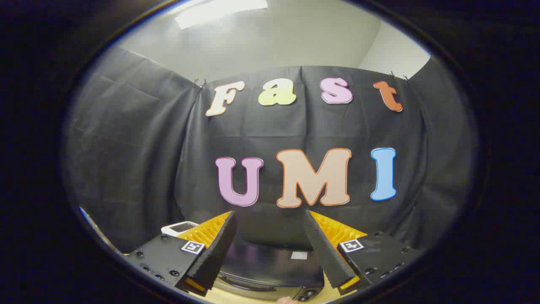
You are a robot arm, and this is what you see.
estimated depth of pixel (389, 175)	527 millimeters
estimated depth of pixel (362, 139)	599 millimeters
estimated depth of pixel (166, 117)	694 millimeters
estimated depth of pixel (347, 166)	602 millimeters
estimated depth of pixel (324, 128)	658 millimeters
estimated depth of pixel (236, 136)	771 millimeters
